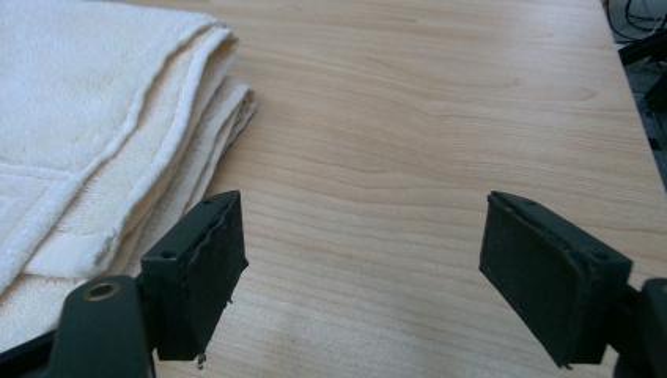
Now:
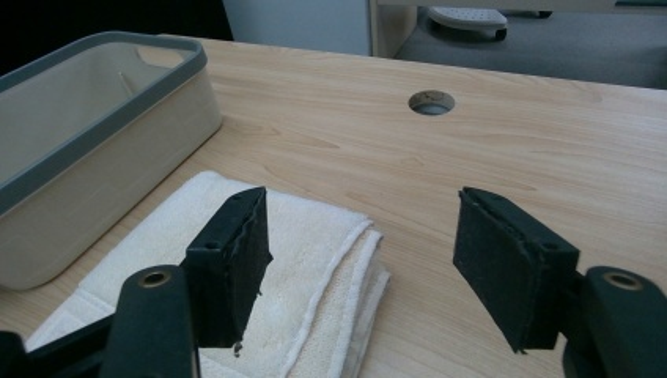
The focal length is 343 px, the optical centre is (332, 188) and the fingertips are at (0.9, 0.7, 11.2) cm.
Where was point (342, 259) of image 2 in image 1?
[178, 49]
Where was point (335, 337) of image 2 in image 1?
[168, 127]
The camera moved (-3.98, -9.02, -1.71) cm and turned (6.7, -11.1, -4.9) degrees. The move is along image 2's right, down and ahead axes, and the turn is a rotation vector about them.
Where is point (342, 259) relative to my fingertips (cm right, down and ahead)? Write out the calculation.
In image 1: (178, 49)
Lens distortion: small
Without the rotation = (178, 49) rotated by (-6.7, 11.1, 4.9) degrees = (266, 92)
Disparity in y = 92 − 259 = -167 px
Pixels from centre = 92 − 188 = -96 px
Depth = (focal length × move down − pixels from centre × move ahead) / disparity = (343 × (-9.02) − (-96) × (-1.71)) / (-167) = (-3093.86 − 164.16) / (-167) = -3258.02 / (-167) = 19.5 cm
Right of the camera = (x − centre x) × depth / focal length = (342 − 332) × 19.5 / 343 = 0.6 cm
Down from the camera = (y − centre y) × depth / focal length = (259 − 188) × 19.5 / 343 = 4.0 cm
Offset = (right, down, depth) − fingertips = (0.6, 4.0, 19.5) − (0.9, 0.7, 11.2) = (-0.3, 3.3, 8.3) cm
Would closing now pinch that exact spot? no
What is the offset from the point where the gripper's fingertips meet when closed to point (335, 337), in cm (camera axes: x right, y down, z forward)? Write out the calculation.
In image 1: (168, 127)
Lens distortion: small
Without the rotation = (168, 127) rotated by (-6.7, 11.1, 4.9) degrees = (249, 161)
Disparity in y = 161 − 337 = -176 px
Pixels from centre = 161 − 188 = -27 px
Depth = (focal length × move down − pixels from centre × move ahead) / disparity = (343 × (-9.02) − (-27) × (-1.71)) / (-176) = (-3093.86 − 46.17) / (-176) = -3140.03 / (-176) = 17.8 cm
Right of the camera = (x − centre x) × depth / focal length = (335 − 332) × 17.8 / 343 = 0.2 cm
Down from the camera = (y − centre y) × depth / focal length = (337 − 188) × 17.8 / 343 = 7.7 cm
Offset = (right, down, depth) − fingertips = (0.2, 7.7, 17.8) − (0.9, 0.7, 11.2) = (-0.7, 7.0, 6.6) cm
Would closing now pinch that exact spot? no
